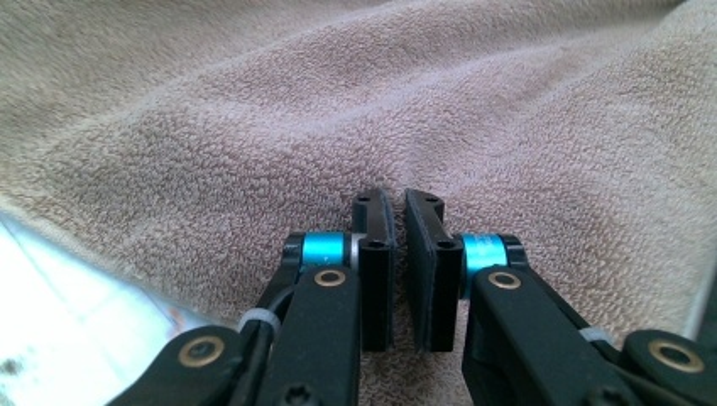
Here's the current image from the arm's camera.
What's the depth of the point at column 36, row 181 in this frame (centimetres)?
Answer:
Roughly 12.8 centimetres
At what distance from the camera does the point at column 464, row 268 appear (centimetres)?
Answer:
Roughly 8.1 centimetres
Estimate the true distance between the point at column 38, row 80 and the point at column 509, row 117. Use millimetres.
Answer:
Roughly 207 millimetres
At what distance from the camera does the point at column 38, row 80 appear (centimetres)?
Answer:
Roughly 15.8 centimetres
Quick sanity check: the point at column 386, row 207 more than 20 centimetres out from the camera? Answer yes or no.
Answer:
No
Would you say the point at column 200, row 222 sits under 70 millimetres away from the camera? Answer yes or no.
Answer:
No
